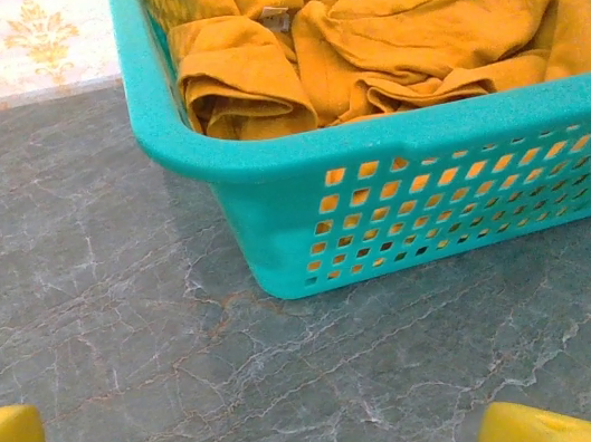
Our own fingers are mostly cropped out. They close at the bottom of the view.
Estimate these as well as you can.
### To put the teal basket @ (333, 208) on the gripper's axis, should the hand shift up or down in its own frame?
up

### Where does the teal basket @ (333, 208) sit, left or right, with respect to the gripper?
right

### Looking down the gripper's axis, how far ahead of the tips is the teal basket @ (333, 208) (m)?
roughly 0.064 m

